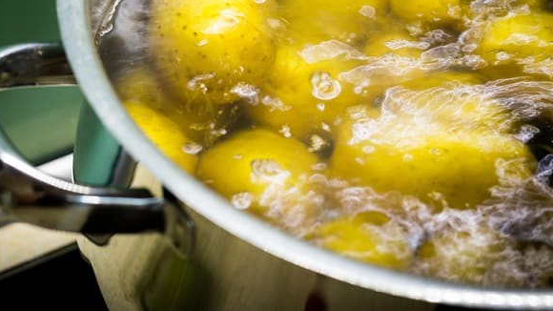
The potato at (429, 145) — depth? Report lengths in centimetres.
Depth: 49.3 centimetres.

